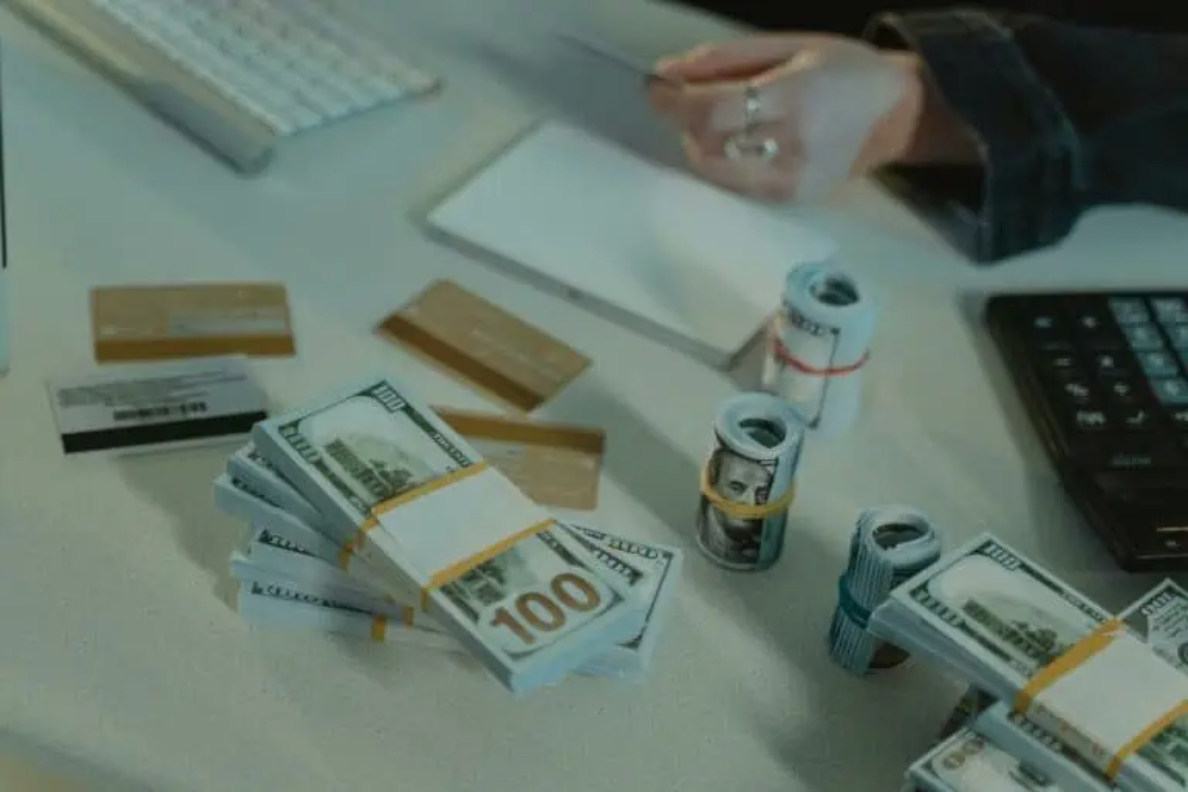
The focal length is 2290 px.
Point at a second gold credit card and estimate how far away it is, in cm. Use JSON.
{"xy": [191, 320], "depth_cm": 95.7}
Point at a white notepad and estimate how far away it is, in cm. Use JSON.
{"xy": [630, 238], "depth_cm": 102.7}
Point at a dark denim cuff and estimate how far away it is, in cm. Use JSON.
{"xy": [998, 124], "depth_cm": 104.7}
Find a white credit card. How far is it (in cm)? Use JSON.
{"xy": [157, 406], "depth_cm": 91.6}
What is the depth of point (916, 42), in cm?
108.2
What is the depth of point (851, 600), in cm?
83.9
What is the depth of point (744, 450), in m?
0.850
